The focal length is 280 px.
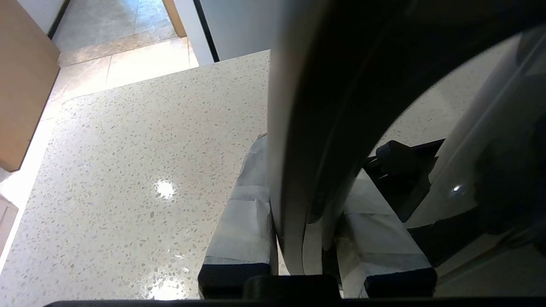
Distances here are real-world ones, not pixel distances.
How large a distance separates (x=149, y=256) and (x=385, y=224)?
235mm

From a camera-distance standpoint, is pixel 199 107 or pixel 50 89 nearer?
pixel 199 107

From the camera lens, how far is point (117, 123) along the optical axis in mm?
367

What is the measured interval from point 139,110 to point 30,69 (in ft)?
6.653

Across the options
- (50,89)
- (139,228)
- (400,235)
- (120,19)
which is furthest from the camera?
(120,19)

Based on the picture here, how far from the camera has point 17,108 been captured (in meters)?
1.584

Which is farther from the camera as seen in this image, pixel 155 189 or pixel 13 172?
pixel 13 172

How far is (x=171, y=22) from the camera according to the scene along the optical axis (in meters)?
2.065

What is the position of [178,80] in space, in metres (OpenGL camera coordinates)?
(-0.143, 0.115, -0.406)

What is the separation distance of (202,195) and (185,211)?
23 mm

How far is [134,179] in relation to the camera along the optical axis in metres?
0.308

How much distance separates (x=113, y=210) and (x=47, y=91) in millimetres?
2139

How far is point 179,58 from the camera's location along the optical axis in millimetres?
1914

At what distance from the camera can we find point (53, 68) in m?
1.980

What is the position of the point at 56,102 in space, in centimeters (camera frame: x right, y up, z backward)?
(-144.5, 37.3, -180.5)

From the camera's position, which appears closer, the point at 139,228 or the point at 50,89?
the point at 139,228

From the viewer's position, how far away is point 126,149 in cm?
33.7

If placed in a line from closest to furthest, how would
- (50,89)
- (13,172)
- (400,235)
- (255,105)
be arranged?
(400,235)
(255,105)
(13,172)
(50,89)

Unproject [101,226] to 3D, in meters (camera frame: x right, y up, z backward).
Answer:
(-0.177, -0.069, -0.279)

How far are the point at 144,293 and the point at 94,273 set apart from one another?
0.058 metres

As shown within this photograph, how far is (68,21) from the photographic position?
2527mm

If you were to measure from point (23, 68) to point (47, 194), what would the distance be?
6.615ft

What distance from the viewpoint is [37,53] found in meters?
1.872
